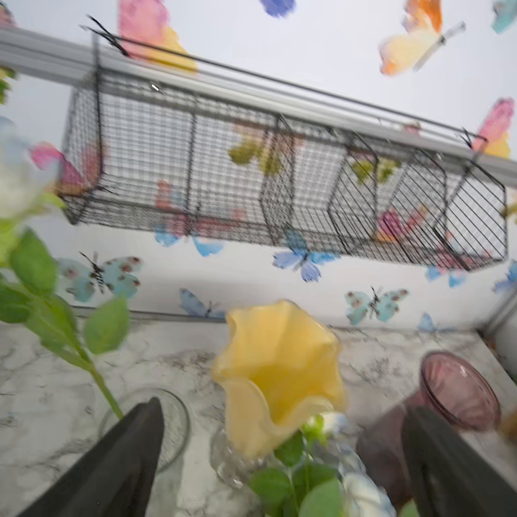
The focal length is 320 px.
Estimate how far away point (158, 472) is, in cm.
41.4
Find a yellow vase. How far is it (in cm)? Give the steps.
Position in the image: (288, 367)
Edge pixels: (224, 389), (337, 362)
Size in the image = √((337 − 224)² + (389 − 362)²) = 116 px
Real size ≈ 12.7 cm
Depth = focal length × real size ÷ size in the image = 320 × 12.7 ÷ 116 = 35.0 cm
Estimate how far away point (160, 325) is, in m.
0.591
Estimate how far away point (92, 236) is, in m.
0.511
